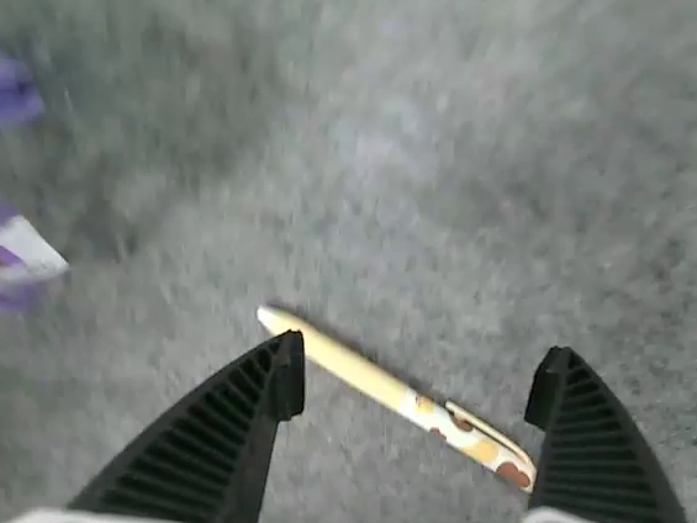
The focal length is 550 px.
What depth would a depth sensor at the camera report for the surface at (x=587, y=67)?

About 0.23 m.

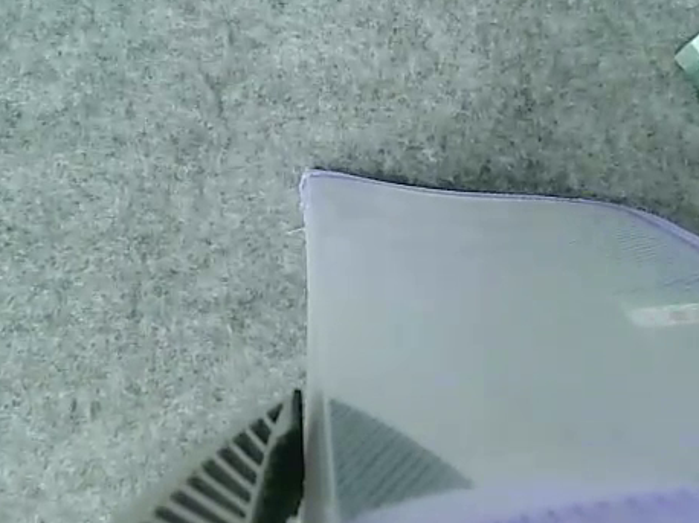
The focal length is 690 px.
What depth would a depth sensor at the camera report for the surface at (x=45, y=122)?

About 0.27 m.

